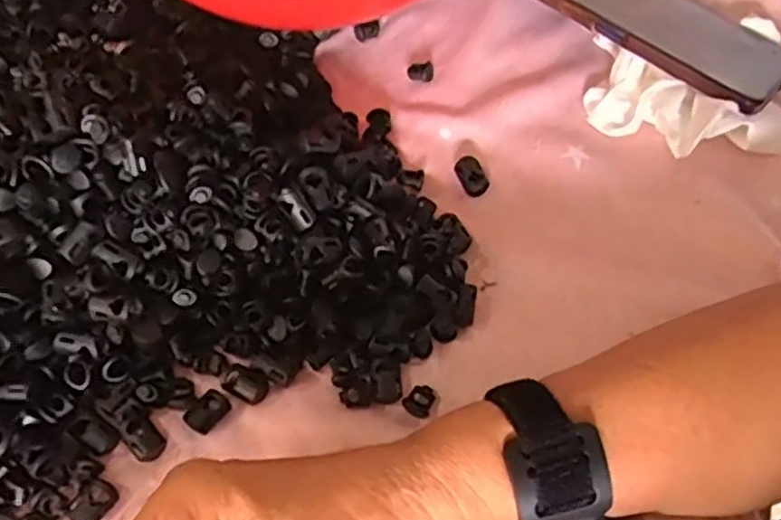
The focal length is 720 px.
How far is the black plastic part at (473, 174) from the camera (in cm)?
38.0
